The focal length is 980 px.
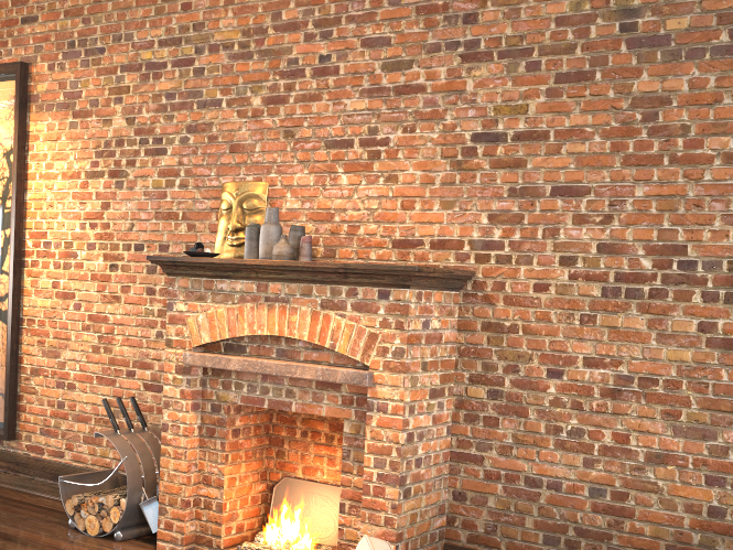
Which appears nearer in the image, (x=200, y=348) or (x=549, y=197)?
(x=549, y=197)

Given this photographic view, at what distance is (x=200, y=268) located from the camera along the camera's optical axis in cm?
603

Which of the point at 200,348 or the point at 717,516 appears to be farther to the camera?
the point at 200,348

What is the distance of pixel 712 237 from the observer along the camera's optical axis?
16.0ft

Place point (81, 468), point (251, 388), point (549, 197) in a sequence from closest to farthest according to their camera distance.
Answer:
point (549, 197) → point (251, 388) → point (81, 468)

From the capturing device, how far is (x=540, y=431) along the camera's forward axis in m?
5.34

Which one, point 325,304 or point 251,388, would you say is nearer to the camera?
point 325,304

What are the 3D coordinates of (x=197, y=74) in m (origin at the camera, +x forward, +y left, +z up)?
(6.91, 1.16, 1.38)

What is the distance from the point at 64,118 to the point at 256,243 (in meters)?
2.37

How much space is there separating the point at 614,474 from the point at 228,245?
297cm

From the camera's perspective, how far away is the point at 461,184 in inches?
224

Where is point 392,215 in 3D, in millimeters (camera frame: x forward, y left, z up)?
(5952, -161, 357)

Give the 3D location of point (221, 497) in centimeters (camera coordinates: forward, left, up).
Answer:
(605, 91, -139)

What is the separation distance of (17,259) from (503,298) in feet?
14.0

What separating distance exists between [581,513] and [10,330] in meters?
4.87

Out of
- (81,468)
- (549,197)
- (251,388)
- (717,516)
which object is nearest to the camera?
(717,516)

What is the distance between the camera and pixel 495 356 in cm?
552

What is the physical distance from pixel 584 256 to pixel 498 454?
1220 millimetres

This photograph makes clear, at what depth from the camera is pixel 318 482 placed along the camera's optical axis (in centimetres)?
614

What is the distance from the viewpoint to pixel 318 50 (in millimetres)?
6323

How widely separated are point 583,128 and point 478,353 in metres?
1.37

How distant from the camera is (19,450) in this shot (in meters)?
7.87

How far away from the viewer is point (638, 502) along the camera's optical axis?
16.4 feet
